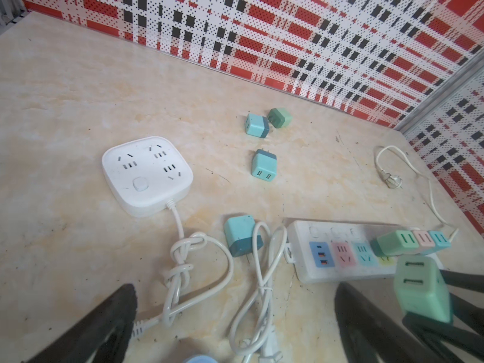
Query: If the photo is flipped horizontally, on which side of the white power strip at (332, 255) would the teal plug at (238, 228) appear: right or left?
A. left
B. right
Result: B
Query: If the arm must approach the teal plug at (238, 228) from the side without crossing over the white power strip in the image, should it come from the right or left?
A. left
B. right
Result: A
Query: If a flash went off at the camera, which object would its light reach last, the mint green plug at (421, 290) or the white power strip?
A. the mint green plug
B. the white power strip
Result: B
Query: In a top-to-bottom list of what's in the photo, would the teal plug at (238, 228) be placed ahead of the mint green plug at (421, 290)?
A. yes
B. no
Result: A
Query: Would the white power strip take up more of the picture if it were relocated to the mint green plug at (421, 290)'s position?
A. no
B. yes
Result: B
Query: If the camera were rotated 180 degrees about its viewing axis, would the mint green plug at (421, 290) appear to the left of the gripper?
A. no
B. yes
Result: B
